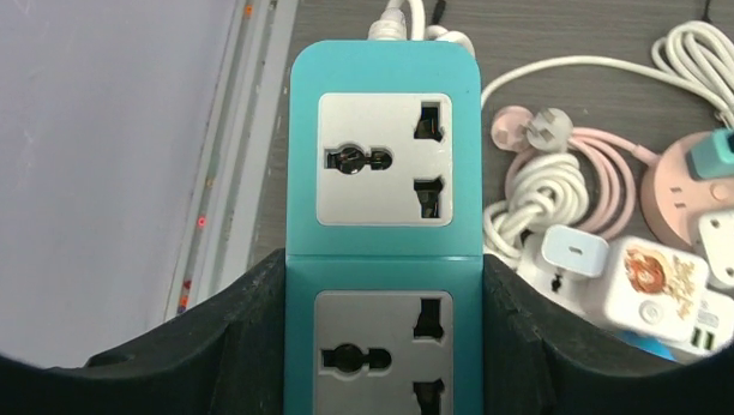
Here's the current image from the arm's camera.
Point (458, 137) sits 5.0 in from the camera.
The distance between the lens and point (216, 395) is 3.3 in.
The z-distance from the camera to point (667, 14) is 17.9 in.
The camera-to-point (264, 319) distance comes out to 4.4 in.
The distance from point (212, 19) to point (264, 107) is 4.2 in.
